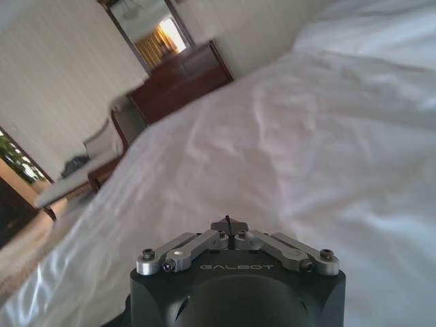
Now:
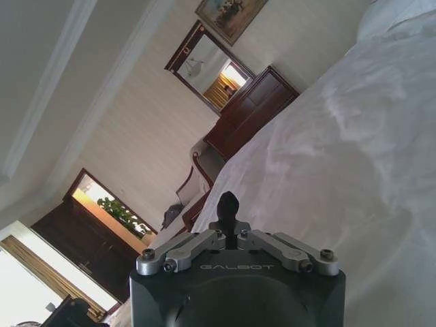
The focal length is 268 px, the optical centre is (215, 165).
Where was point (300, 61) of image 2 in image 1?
[240, 44]
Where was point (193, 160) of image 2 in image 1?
[110, 114]
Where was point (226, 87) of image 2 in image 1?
[161, 43]
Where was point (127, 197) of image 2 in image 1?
[20, 135]
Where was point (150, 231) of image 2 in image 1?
[43, 178]
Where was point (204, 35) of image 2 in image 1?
out of view
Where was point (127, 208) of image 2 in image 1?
[17, 147]
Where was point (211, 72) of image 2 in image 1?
[149, 21]
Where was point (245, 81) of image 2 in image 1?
[183, 44]
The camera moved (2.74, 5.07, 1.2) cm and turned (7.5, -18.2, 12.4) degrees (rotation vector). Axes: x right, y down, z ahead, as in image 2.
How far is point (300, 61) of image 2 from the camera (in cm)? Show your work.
Match in image 1: (240, 44)
Lens distortion: small
With the camera's turn undone = (240, 44) rotated by (-7.5, 18.2, -12.4) degrees = (303, 66)
Parallax in y = 66 - 61 = 5 px, too small to triangulate
Depth ≈ 315.0 cm
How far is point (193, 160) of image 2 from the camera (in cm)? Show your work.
Match in image 1: (110, 114)
Lens distortion: small
With the camera's turn undone = (110, 114) rotated by (-7.5, 18.2, -12.4) degrees = (196, 165)
Parallax in y = 165 - 160 = 5 px, too small to triangulate
Depth ≈ 316.4 cm
